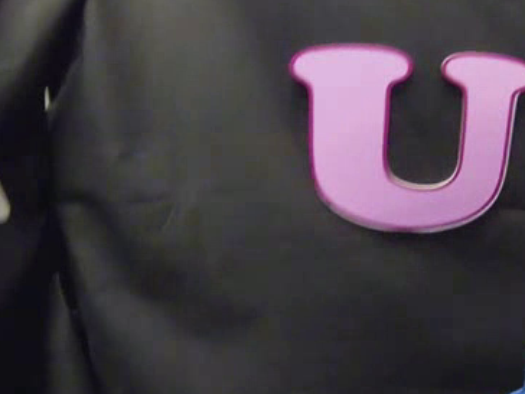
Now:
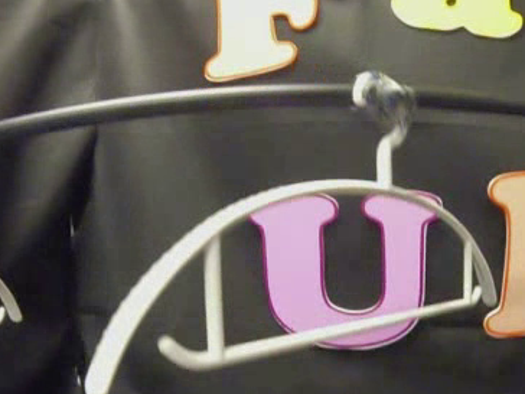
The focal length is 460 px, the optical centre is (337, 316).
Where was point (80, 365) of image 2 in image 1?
[63, 270]
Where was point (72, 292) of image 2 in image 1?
[51, 177]
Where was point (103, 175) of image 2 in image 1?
[96, 28]
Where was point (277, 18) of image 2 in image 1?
out of view
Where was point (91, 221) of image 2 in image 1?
[77, 86]
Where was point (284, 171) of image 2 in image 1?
[340, 30]
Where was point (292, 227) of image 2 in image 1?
[352, 85]
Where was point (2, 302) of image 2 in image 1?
out of view
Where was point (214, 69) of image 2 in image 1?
out of view
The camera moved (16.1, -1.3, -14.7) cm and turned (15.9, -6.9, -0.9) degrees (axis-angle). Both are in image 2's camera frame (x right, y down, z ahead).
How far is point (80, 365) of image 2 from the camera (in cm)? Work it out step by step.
Same point in image 1: (63, 270)
Lens distortion: too large to triangulate
Estimated depth: about 74.9 cm
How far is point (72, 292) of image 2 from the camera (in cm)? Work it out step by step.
Same point in image 1: (51, 177)
Lens distortion: too large to triangulate
Estimated depth: about 72.0 cm
